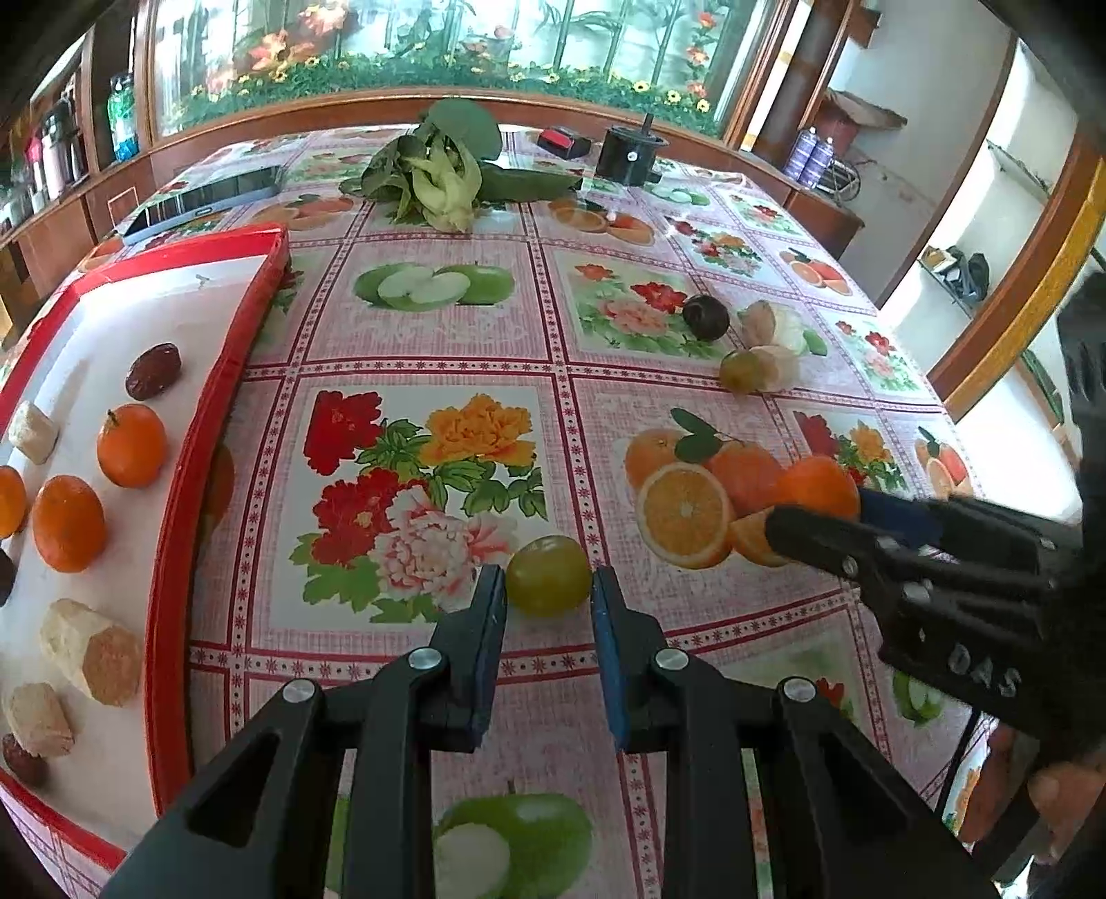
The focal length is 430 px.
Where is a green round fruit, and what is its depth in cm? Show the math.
Pixel: (549, 573)
Endpoints: (540, 537), (555, 616)
Size in the image = √((555 - 540)² + (616 - 537)²) = 80 px
Real size ≈ 2.3 cm
Depth = focal length × real size / size in the image = 430 × 2.3 / 80 = 12.4 cm
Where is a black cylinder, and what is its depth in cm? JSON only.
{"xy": [630, 153], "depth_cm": 34.7}
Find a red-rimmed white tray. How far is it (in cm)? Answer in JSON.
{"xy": [228, 388], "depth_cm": 13.1}
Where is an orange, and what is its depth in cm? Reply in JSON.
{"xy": [819, 485], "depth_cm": 12.6}
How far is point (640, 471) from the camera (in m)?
0.168
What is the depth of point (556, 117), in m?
0.864
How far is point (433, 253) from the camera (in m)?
0.226
